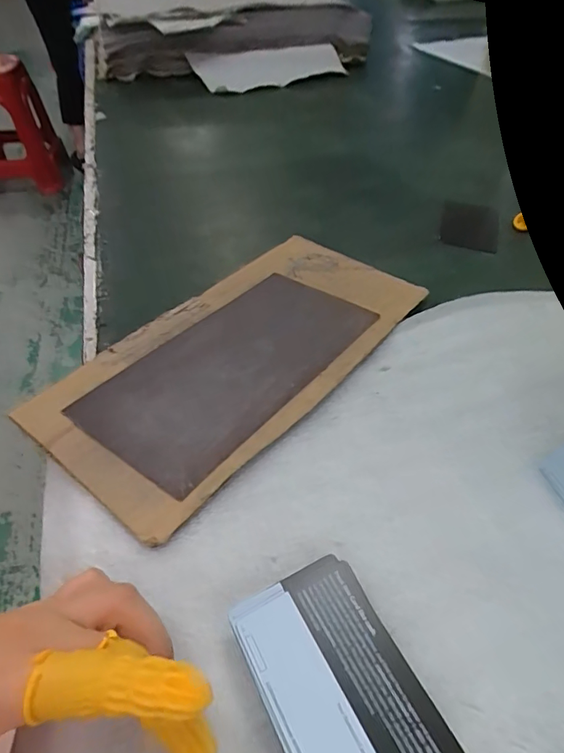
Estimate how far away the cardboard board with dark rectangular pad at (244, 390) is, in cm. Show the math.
Edges: (81, 485), (339, 253)
Real size ~ 24.0 cm
Size in the image = sqrt((339 - 81)**2 + (485 - 253)**2) = 347 px
Focal length ~ 460 px
Depth = focal length * real size / size in the image = 460 * 24.0 / 347 = 31.8 cm
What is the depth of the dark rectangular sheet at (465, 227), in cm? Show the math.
Edges: (440, 223), (498, 231)
Real size ~ 5.8 cm
Size in the image = sqrt((498 - 440)**2 + (231 - 223)**2) = 59 px
Depth = focal length * real size / size in the image = 460 * 5.8 / 59 = 45.2 cm
